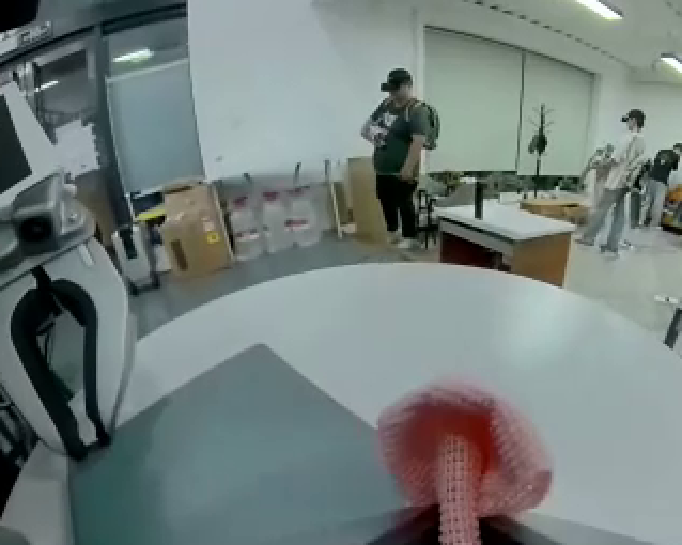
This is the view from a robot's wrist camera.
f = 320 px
Question: How far away does pixel column 272, row 298 sit from the point where this was shot? Roughly is fine.
Answer: approx. 363 millimeters

Question: how far is it pixel column 674, row 248 to pixel column 281, row 298
Roughly is fine.
Answer: approx. 5147 millimeters

Question: The table at column 616, row 366 closer than 80 millimeters to the lens? Answer yes or no. If it isn't there, say 'N/A'.
Answer: no

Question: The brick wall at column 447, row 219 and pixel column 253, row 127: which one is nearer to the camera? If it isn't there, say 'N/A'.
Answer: N/A

